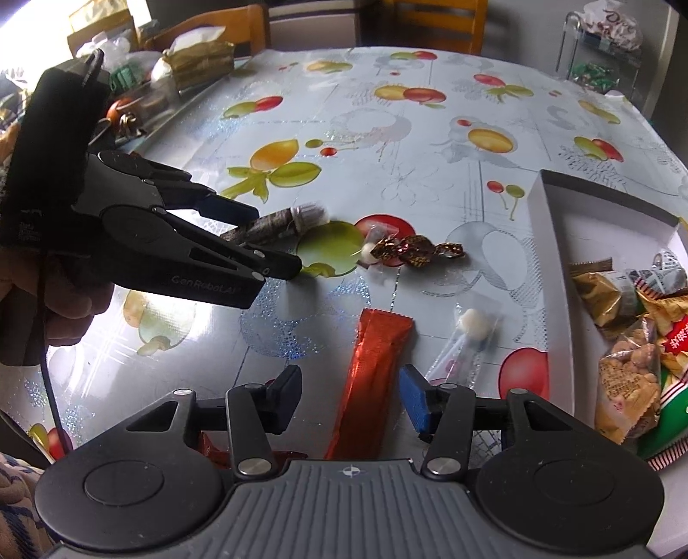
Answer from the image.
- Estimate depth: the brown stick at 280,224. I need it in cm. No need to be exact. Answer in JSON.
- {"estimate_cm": 24}
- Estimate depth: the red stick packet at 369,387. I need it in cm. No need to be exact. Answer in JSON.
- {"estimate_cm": 18}
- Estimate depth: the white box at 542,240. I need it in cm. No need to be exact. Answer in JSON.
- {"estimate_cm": 21}
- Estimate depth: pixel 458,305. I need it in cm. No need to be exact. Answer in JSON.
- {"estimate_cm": 21}
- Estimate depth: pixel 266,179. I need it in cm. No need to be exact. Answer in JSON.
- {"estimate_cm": 30}
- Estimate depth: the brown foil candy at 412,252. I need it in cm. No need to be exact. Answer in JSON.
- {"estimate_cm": 22}
